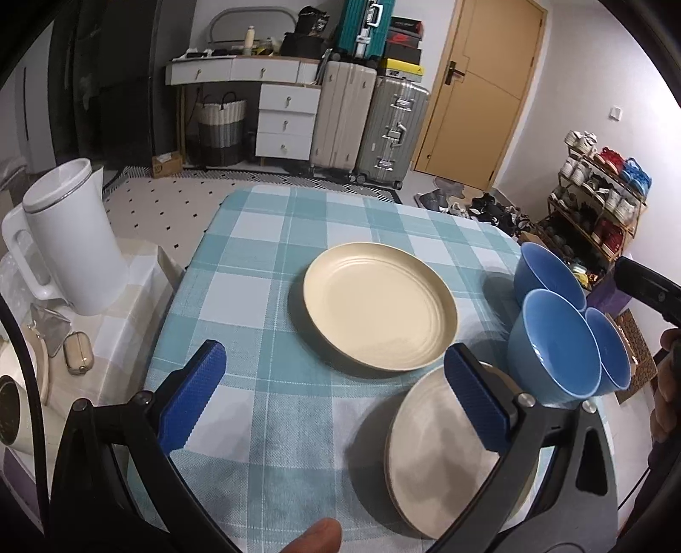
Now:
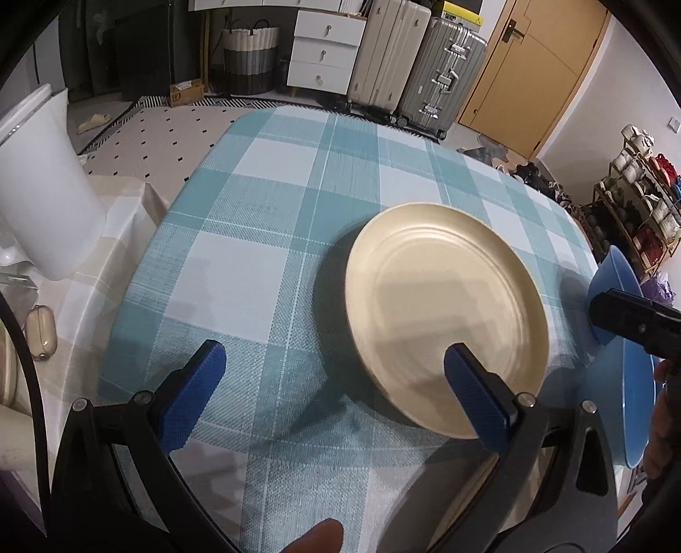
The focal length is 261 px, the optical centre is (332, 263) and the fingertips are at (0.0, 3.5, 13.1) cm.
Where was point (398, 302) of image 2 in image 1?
[341, 303]
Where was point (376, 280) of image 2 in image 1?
[325, 293]
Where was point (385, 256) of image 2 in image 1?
[330, 277]
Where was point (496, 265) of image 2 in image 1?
[414, 276]
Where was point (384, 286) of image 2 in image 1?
[331, 295]
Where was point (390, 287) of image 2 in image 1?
[335, 296]
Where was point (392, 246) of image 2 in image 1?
[335, 271]
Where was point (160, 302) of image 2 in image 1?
[190, 325]
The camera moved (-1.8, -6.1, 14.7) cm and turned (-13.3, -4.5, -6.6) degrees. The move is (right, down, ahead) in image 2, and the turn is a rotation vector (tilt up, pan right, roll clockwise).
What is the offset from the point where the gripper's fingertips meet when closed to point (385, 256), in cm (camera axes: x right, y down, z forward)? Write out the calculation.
In image 1: (330, 277)
Lens distortion: small
With the camera's turn undone = (330, 277) rotated by (13.3, 4.5, 6.6) degrees = (353, 217)
Disparity in y = 217 - 256 = -39 px
Pixels from centre = 217 - 263 = -46 px
Depth = (focal length * move down - pixels from centre * move ahead) / disparity = (261 * (-6.1) - (-46) * 14.7) / (-39) = (-1592.1 - (-676.2)) / (-39) = -915.9 / (-39) = 23.5 cm
Right of the camera = (x - centre x) * depth / focal length = (385 - 332) * 23.5 / 261 = 4.8 cm
Down from the camera = (y - centre y) * depth / focal length = (256 - 263) * 23.5 / 261 = -0.6 cm
Offset = (right, down, depth) - fingertips = (4.8, -0.6, 23.5) - (0.0, 3.5, 13.1) = (4.8, -4.1, 10.4) cm
Between the fingers? no
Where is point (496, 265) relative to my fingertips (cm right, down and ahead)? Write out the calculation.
In image 1: (414, 276)
Lens distortion: too large to triangulate
Estimated depth: about 26.1 cm
Right of the camera: about 19.0 cm
Down from the camera: about 0.2 cm
Offset = (right, down, depth) - fingertips = (19.0, 0.2, 26.1) - (0.0, 3.5, 13.1) = (19.0, -3.3, 13.0) cm
Between the fingers? no
